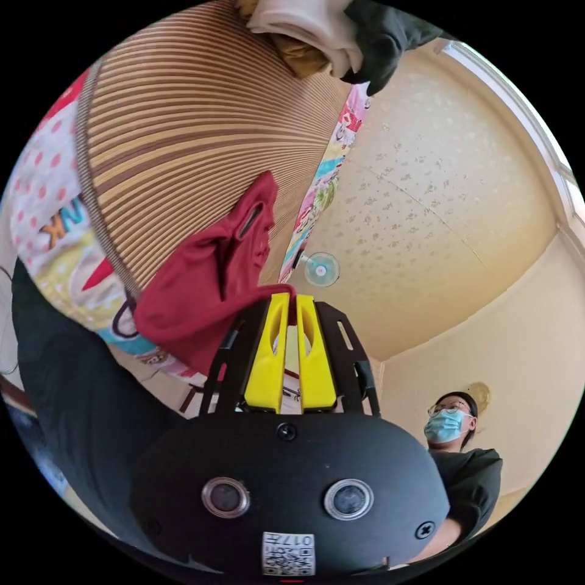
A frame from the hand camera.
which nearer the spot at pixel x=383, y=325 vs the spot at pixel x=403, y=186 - the spot at pixel x=403, y=186
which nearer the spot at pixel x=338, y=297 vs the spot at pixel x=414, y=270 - the spot at pixel x=414, y=270
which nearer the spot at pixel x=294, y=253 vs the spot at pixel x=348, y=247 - the spot at pixel x=294, y=253
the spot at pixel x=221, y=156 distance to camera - 0.19 meters
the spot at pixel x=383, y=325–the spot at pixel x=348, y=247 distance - 1.50 meters
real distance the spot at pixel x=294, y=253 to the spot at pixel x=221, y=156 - 1.38 meters
